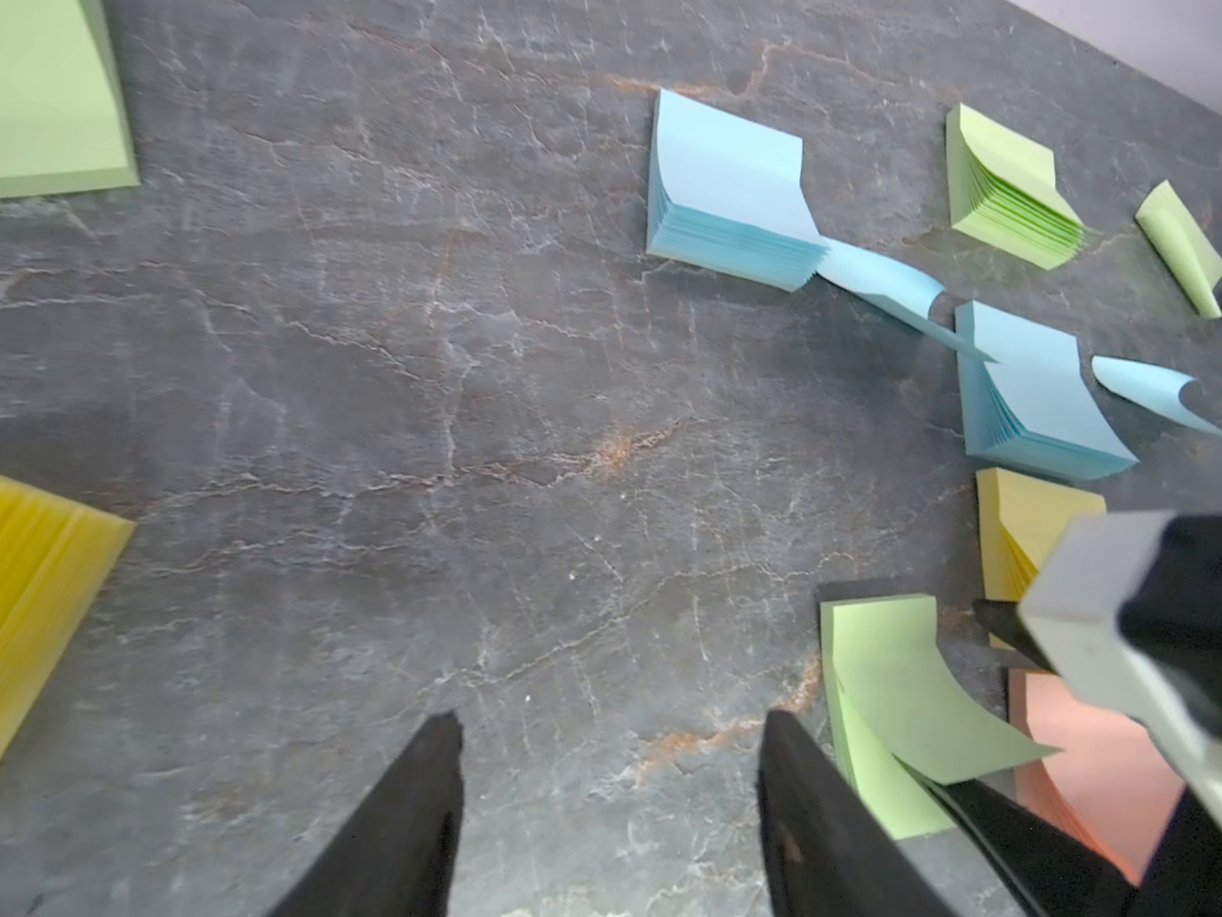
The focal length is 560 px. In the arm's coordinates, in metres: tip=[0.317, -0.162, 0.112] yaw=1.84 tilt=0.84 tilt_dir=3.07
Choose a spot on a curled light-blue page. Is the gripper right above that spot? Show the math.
Curled light-blue page: at (1155, 387)
Spot straight below the gripper: (497, 687)
Offset right in the picture: about 0.381 m
Offset up in the picture: about 0.140 m
Picture right, in the arm's axes = (cos(yaw), sin(yaw)) = (cos(1.84), sin(1.84)) = (-0.266, 0.964)
Picture up, in the arm's axes = (-sin(yaw), cos(yaw)) = (-0.964, -0.266)
Move = offset right * picture right + offset up * picture up = 0.381 * (-0.266, 0.964) + 0.140 * (-0.964, -0.266) = (-0.236, 0.330) m
New position = tip + move = (0.317, -0.162) + (-0.236, 0.330) = (0.081, 0.168) m
Length of the move = sqrt((-0.236)^2 + 0.330^2) = 0.406 m
Lined up (within 0.02 m)? 0.406 >= 0.02, so no
